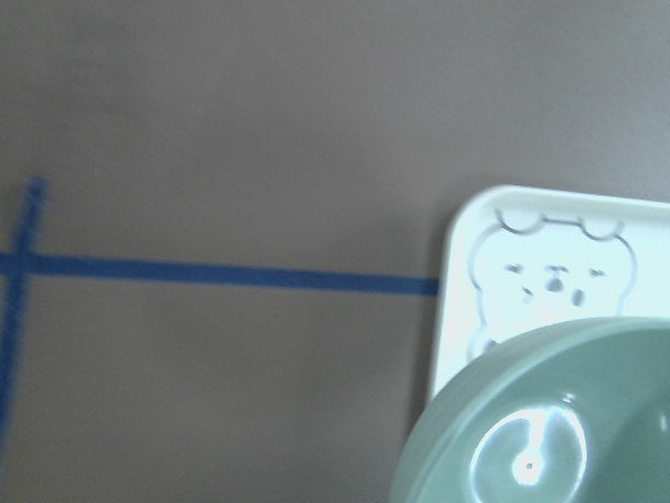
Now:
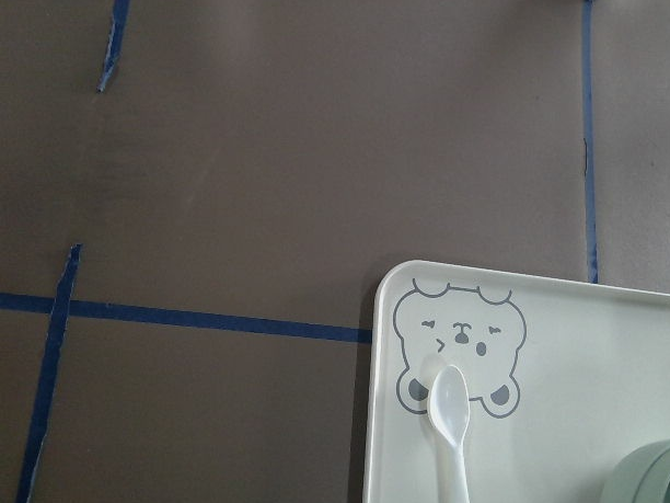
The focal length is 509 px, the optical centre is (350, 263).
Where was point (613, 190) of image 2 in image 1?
out of view
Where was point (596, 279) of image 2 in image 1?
out of view
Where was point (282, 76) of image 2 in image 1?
out of view
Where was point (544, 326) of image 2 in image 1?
out of view
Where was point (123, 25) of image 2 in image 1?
out of view
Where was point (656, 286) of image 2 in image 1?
out of view
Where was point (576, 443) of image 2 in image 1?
out of view
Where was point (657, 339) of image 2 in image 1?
out of view
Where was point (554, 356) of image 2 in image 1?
out of view
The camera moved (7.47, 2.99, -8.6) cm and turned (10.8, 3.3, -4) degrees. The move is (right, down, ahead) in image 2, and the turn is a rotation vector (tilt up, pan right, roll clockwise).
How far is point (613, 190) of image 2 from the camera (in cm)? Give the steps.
Match in image 1: out of view, so can't triangulate
Depth ≈ 45.3 cm
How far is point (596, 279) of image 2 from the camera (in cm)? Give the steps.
Match in image 1: out of view, so can't triangulate
Depth ≈ 43.0 cm
